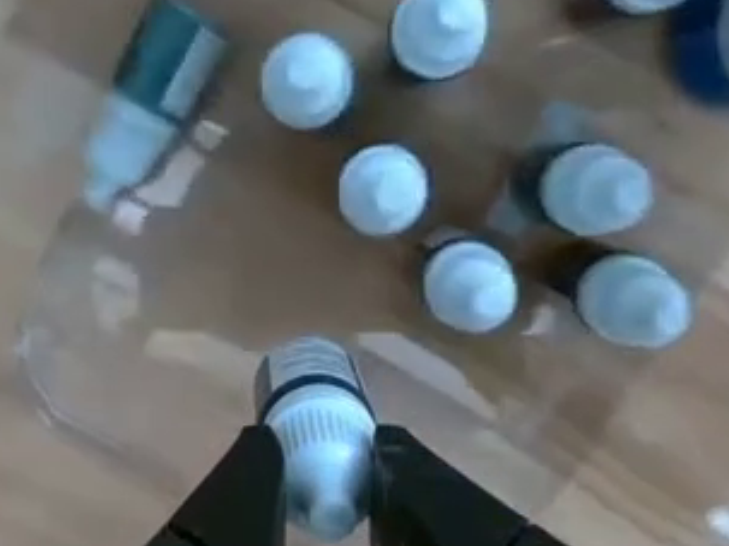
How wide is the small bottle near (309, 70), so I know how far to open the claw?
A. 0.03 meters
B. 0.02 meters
B.
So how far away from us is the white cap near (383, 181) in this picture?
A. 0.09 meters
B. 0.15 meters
B.
